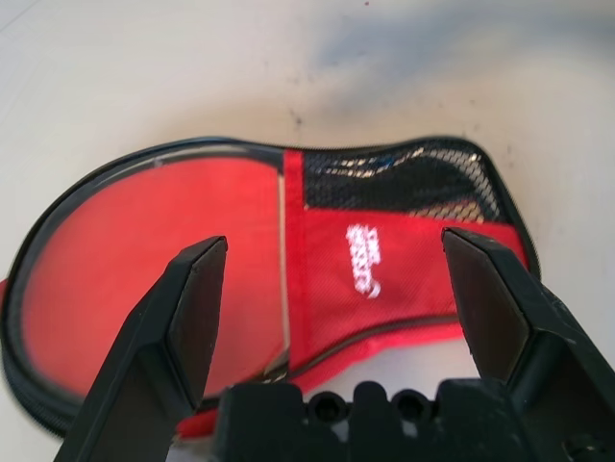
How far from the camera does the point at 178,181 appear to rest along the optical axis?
0.245m

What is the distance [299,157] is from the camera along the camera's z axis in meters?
0.245

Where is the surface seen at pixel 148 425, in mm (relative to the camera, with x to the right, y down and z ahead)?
(-32, 39, 76)

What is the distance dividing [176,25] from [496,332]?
0.396 metres

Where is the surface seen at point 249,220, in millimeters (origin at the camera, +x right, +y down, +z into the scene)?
(-35, -7, 224)

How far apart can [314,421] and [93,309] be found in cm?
18.5

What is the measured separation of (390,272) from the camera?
0.195m

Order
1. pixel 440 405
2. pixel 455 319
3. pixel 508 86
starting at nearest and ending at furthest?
pixel 440 405
pixel 455 319
pixel 508 86

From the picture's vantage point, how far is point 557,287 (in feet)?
0.658

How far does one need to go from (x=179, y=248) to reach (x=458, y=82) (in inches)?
9.73

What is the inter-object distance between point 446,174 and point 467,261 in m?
0.131

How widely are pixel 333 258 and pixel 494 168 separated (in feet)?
0.361

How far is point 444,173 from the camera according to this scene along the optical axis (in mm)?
226

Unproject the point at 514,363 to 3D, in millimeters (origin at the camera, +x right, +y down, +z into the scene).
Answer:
(45, 28, 82)

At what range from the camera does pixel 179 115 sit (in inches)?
11.50

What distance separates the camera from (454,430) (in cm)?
5.7

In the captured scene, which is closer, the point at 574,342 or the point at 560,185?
the point at 574,342

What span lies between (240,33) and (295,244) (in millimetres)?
248

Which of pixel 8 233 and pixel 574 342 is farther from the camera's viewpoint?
pixel 8 233

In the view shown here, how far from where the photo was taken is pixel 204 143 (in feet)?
0.853

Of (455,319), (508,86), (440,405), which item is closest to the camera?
(440,405)

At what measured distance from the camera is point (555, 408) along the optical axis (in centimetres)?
7.5

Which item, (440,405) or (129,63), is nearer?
(440,405)
